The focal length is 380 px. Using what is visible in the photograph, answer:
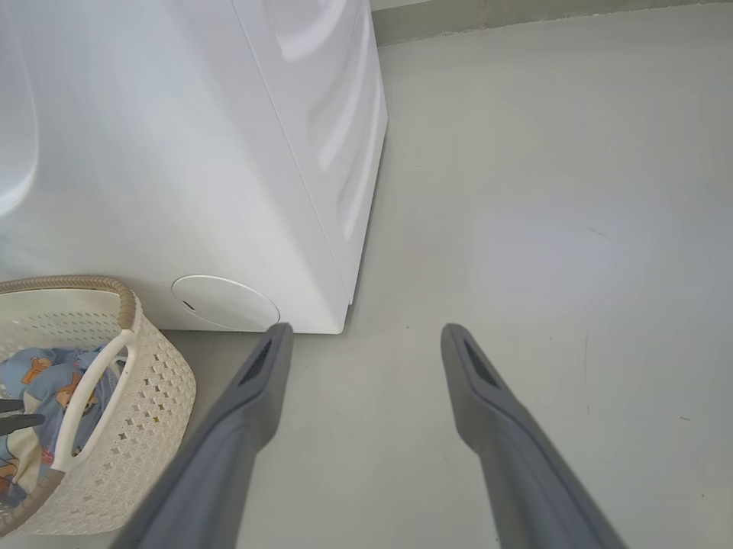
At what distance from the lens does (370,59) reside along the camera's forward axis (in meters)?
0.506

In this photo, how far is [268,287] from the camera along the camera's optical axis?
32.1 cm

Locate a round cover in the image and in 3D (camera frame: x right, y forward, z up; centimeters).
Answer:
(225, 303), at (-13.4, 35.6, -2.7)

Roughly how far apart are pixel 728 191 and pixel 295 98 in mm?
470

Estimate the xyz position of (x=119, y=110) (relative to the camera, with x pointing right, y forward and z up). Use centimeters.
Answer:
(-13.3, 19.5, 8.9)

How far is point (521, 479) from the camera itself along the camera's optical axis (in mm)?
64

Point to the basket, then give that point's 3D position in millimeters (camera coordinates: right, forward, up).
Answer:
[156, 396], at (-186, 326, -108)

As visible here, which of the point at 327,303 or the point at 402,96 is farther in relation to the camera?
the point at 402,96

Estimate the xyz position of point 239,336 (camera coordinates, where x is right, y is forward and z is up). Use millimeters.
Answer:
(-146, 431, -71)

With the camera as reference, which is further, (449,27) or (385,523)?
(449,27)

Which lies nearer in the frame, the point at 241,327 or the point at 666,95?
the point at 241,327

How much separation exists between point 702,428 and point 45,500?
0.461 metres

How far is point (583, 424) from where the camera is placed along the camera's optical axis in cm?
30.4

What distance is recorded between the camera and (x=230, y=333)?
0.435 metres

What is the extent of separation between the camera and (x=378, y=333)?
39.6cm

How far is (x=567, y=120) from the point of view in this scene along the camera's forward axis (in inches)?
21.66

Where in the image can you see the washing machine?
(171, 152)

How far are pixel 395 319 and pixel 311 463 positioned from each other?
160 mm

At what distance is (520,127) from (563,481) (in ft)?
1.938

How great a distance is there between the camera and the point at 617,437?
293 millimetres
